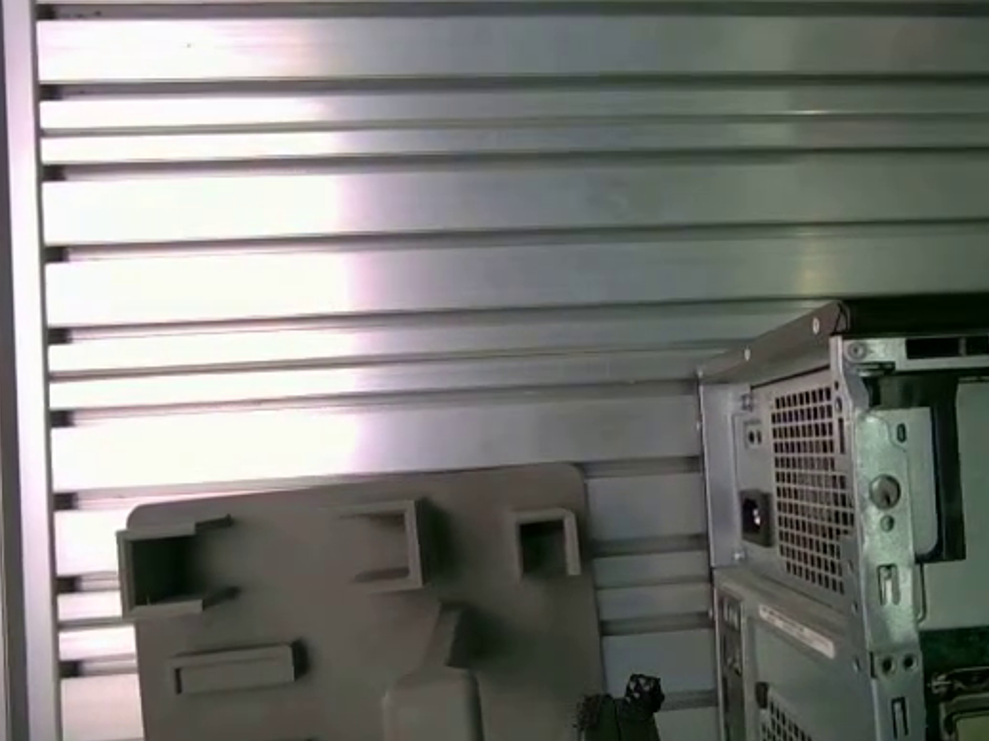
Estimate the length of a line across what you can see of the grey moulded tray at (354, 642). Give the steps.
Actual size ≈ 21.7 cm
Opposite edges: (142, 693), (599, 641)
Size in the image = √((599 − 142)² + (693 − 641)²) = 460 px
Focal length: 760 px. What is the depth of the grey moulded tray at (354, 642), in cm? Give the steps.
Distance = focal length × actual size ÷ size in the image = 760 × 21.7 ÷ 460 = 35.9 cm
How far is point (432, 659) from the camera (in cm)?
25.9
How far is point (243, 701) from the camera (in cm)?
35.4
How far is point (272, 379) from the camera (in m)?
0.368
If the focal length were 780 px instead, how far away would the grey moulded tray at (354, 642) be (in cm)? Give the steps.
Distance = focal length × actual size ÷ size in the image = 780 × 21.7 ÷ 460 = 36.8 cm
